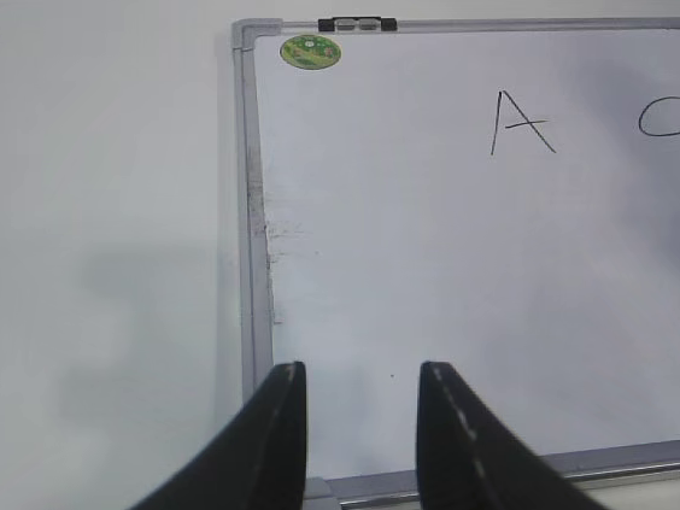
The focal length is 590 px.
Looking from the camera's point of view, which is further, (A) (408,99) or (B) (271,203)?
(A) (408,99)

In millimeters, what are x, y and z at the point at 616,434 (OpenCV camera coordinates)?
(152, 99, 326)

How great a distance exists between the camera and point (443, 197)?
0.436 meters

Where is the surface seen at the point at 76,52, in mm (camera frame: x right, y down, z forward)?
(-236, -182, 539)

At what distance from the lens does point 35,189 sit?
0.432m

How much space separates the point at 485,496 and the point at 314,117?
0.439 meters

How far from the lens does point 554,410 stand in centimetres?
33.4

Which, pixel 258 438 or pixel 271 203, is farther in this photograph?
pixel 271 203

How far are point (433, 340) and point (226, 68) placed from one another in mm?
323

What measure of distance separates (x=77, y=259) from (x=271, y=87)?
0.218m

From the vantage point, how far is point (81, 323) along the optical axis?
0.364m

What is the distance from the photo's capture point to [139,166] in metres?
0.452

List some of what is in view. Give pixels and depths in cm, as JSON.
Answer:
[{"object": "marker", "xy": [355, 24], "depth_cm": 58.0}]

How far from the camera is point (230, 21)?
584 mm

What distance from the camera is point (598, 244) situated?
413 millimetres

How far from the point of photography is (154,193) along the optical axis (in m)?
0.435

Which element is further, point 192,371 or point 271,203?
point 271,203

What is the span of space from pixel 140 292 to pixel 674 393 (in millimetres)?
327
